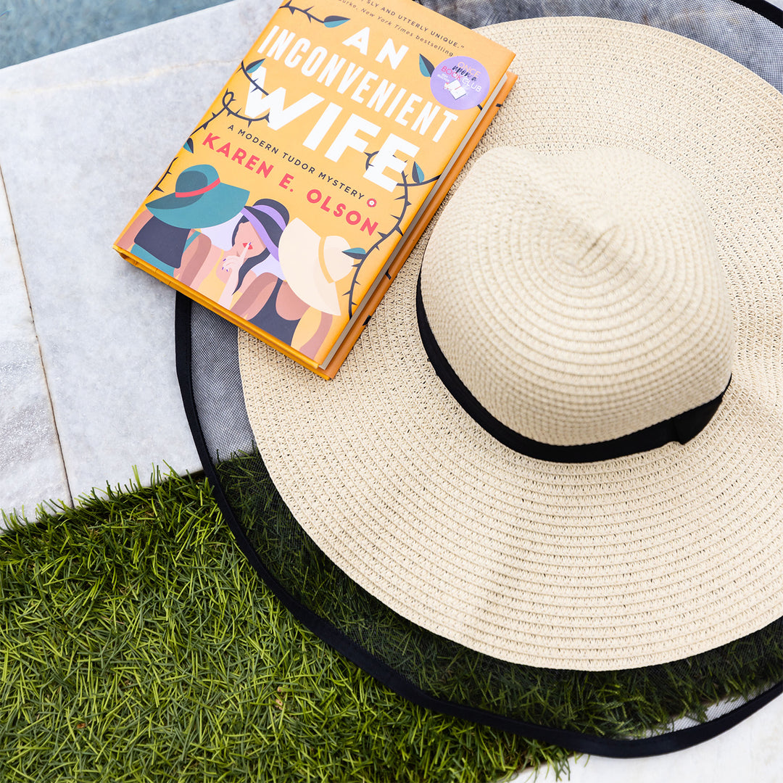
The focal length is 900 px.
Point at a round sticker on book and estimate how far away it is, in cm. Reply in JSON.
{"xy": [460, 82], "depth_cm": 58.5}
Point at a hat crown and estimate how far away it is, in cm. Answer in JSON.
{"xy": [578, 293], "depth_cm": 46.4}
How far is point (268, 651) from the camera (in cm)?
62.4
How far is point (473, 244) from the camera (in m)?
0.482
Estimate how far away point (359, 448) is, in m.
0.567
